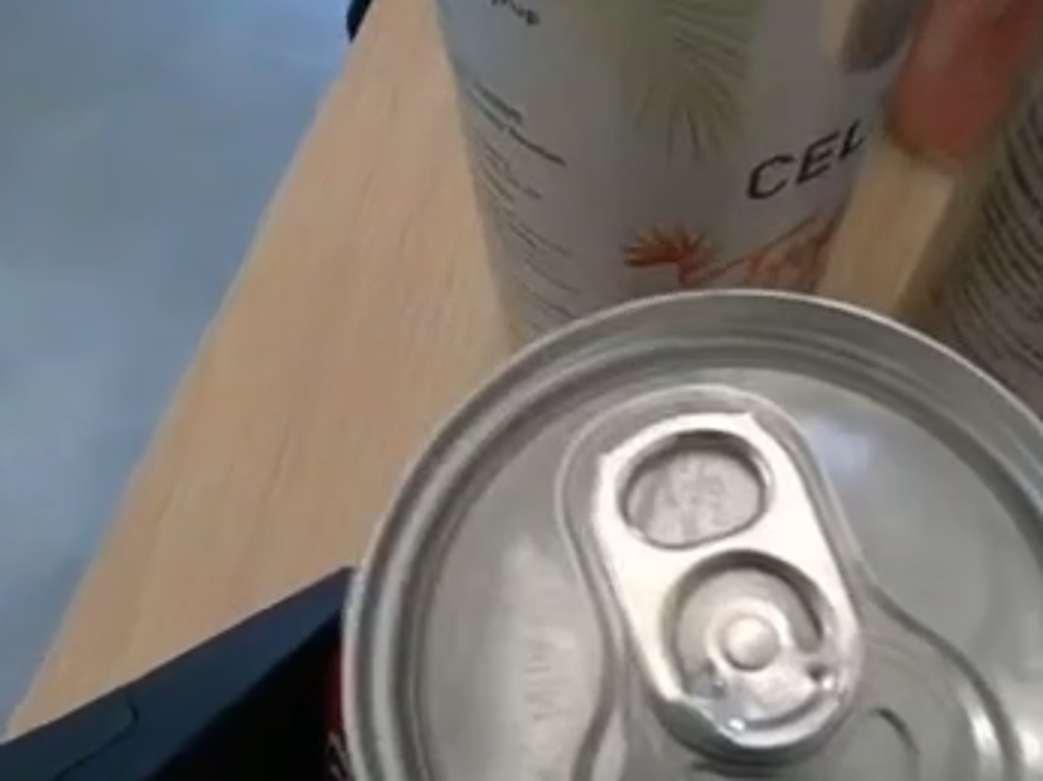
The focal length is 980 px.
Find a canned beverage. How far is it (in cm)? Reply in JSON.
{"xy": [679, 16], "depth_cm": 8.5}
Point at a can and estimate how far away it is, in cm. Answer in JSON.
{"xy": [752, 658], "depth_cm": 6.6}
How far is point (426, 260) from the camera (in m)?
0.218
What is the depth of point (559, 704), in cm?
6.8
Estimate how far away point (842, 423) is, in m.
0.078
